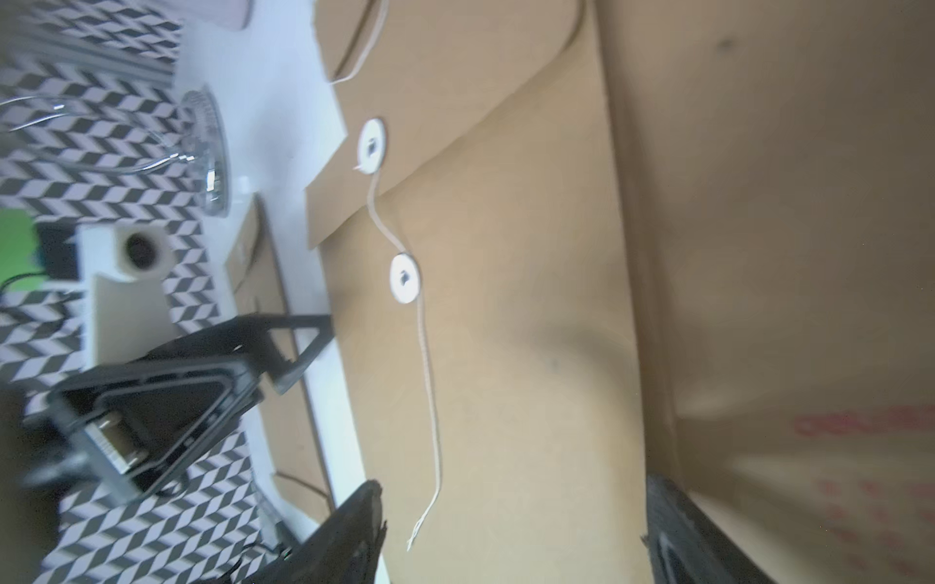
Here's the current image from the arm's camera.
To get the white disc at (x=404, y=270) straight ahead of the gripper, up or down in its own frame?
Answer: Move the gripper up.
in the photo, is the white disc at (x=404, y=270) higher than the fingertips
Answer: Yes.
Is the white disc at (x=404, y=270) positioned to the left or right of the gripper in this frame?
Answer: The answer is left.
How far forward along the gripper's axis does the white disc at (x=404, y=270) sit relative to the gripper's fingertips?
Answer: Estimated 0.105 metres.
